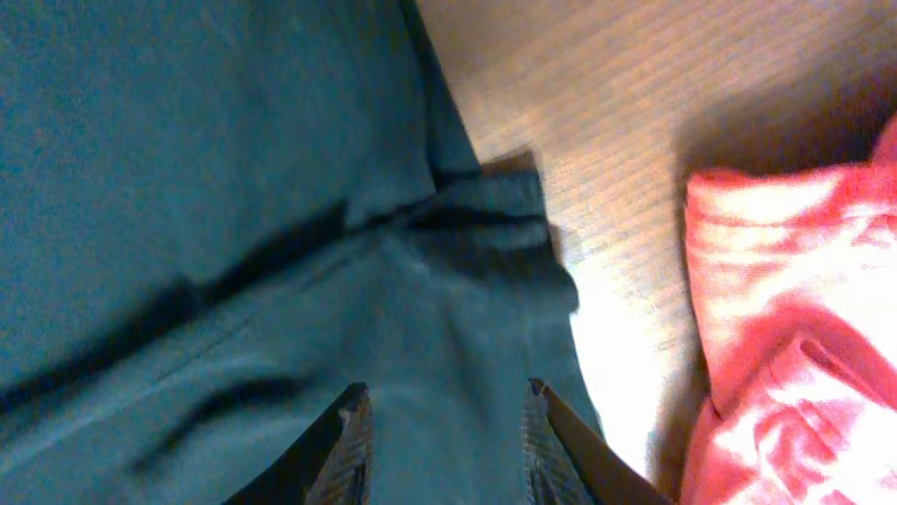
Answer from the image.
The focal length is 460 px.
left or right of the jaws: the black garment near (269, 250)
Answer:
left
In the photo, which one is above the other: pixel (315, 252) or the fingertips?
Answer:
Pixel (315, 252).
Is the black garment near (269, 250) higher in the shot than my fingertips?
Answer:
Yes.
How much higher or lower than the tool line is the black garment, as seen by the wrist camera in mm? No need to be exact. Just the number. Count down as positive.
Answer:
-4
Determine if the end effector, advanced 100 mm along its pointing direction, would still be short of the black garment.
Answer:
No.
